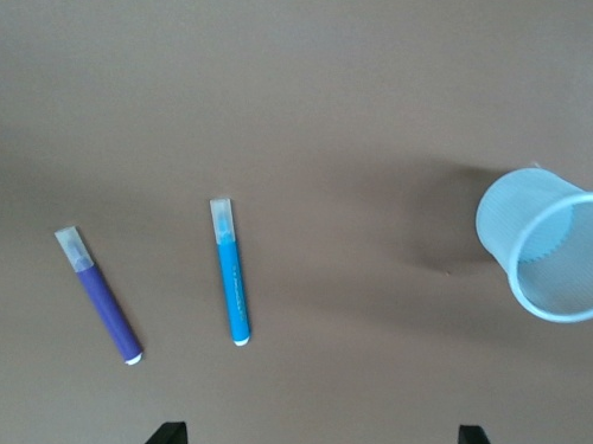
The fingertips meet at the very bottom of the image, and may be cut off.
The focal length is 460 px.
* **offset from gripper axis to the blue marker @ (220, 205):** 0.098 m to the left and 0.087 m up.
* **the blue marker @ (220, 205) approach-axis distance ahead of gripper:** 0.216 m.
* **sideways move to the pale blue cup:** 0.187 m to the right.
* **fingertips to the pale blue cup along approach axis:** 0.217 m.
